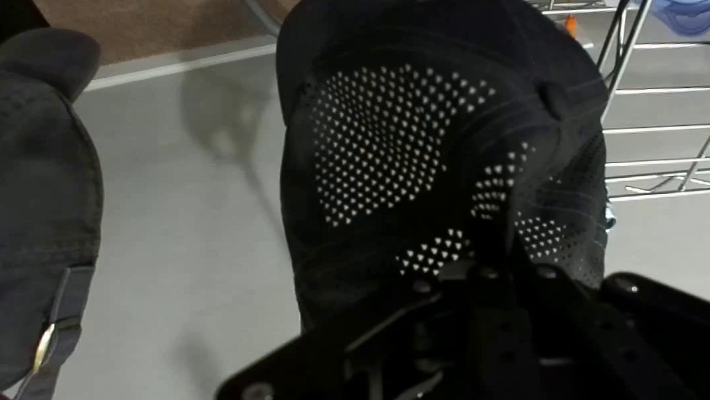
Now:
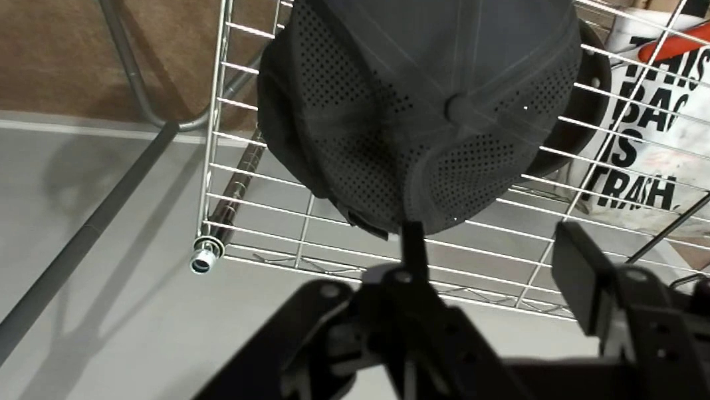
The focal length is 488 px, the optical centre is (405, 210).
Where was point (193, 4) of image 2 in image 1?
out of view
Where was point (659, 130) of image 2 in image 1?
out of view
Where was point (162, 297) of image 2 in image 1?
hidden
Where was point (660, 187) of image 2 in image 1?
out of view
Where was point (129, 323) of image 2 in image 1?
hidden
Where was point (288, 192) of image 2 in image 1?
hidden
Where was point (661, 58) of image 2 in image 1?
out of view
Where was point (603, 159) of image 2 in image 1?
out of view
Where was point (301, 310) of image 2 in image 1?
on the gripper
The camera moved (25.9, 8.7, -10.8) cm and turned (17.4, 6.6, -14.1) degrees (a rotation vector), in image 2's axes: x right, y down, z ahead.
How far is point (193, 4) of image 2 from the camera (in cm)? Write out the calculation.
Match in image 1: out of view, so can't triangulate
Estimated depth ≈ 124.7 cm
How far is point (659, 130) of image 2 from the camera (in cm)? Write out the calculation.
Match in image 1: out of view, so can't triangulate
Estimated depth ≈ 69.7 cm
